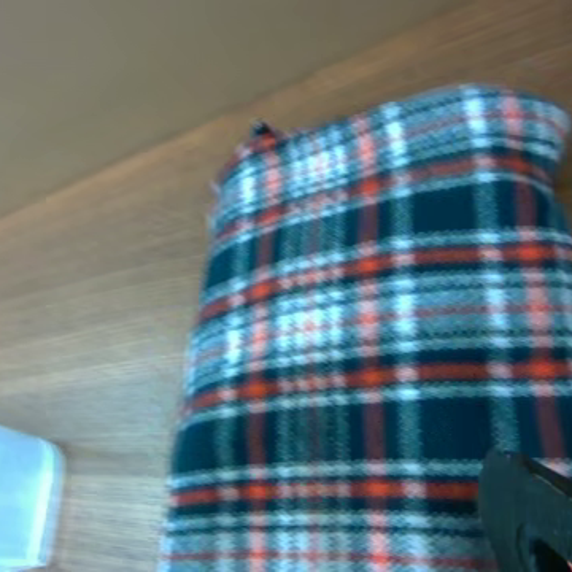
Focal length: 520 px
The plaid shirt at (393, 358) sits 86 mm from the gripper's fingertips.
